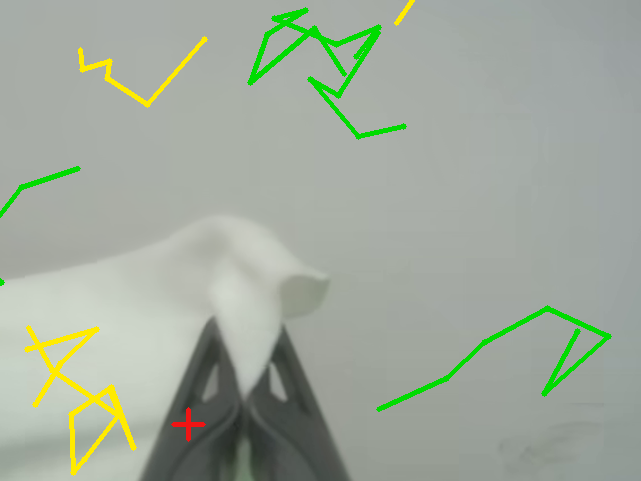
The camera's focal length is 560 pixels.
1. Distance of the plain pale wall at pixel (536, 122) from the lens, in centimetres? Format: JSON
{"answer_cm": 41.1}
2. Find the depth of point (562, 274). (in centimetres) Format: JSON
{"answer_cm": 45.8}
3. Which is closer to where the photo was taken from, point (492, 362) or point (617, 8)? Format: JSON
{"answer": "point (617, 8)"}
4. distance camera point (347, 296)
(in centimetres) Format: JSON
{"answer_cm": 43.3}
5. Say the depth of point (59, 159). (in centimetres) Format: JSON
{"answer_cm": 36.2}
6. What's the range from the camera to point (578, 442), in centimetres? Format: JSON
{"answer_cm": 52.1}
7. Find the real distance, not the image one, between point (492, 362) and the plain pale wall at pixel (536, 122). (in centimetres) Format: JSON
{"answer_cm": 19.3}
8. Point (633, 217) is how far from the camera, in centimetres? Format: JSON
{"answer_cm": 44.9}
